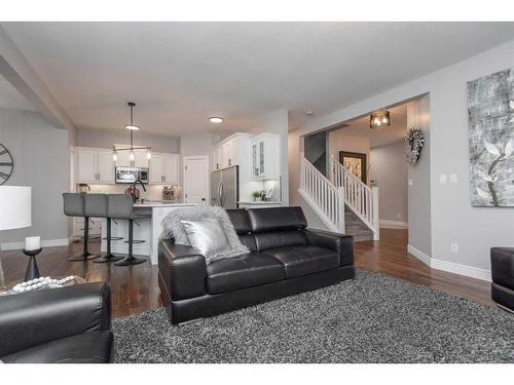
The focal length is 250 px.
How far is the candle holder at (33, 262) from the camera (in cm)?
147.5
